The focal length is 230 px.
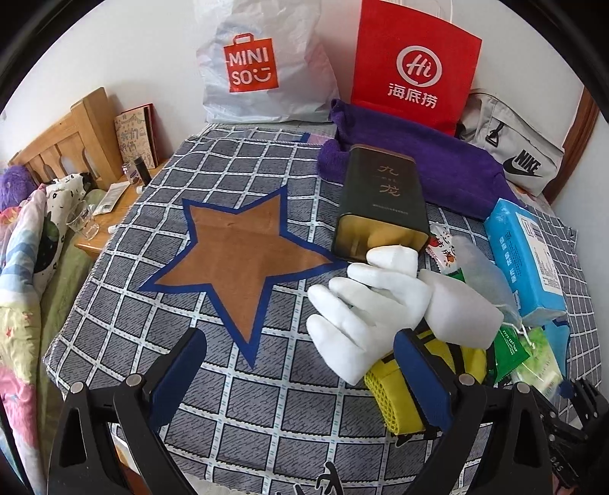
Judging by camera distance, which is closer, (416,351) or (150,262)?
(416,351)

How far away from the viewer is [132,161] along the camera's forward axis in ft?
1.555

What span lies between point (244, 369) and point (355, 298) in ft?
0.335

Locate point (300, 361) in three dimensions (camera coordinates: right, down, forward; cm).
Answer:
(0.0, 7.4, 16.9)

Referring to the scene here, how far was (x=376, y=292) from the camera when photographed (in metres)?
0.174

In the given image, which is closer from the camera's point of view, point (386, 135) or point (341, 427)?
point (341, 427)

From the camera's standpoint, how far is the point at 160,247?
21.6 centimetres

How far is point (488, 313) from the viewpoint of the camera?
116mm

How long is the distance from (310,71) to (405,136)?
0.214m

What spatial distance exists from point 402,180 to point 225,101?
0.337 metres

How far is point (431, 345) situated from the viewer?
153 mm

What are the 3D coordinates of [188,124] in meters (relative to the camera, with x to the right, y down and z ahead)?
(-0.328, -0.409, 0.538)

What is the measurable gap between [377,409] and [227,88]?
0.471 meters

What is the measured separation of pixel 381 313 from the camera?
161 mm

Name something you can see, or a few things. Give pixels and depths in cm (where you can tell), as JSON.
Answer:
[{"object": "brown star", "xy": [244, 259], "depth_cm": 21.5}, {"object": "purple towel", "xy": [415, 168], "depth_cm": 21.5}, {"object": "white Miniso bag", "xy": [259, 65], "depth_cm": 25.0}, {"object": "dark tin", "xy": [381, 202], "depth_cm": 17.9}, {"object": "red paper bag", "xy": [415, 65]}, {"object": "grey checked cloth", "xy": [244, 404], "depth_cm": 15.0}]

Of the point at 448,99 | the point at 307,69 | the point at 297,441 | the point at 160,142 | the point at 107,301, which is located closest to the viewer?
the point at 297,441

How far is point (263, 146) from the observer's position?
1.063 ft

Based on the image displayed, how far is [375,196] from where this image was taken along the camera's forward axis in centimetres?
18.2
